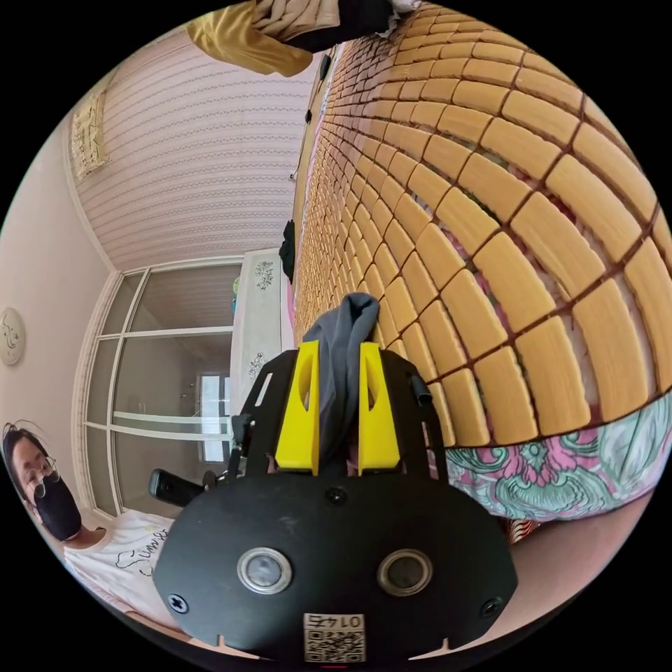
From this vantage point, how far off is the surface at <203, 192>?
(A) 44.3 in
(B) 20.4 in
A
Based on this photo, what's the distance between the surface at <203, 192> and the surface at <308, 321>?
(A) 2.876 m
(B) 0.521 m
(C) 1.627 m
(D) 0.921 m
C
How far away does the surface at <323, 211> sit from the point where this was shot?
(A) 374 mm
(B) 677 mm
A
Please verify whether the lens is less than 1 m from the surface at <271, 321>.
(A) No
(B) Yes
A
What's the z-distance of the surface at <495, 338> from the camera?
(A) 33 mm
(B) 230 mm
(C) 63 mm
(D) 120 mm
C
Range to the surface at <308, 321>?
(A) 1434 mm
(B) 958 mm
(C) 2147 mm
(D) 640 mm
D
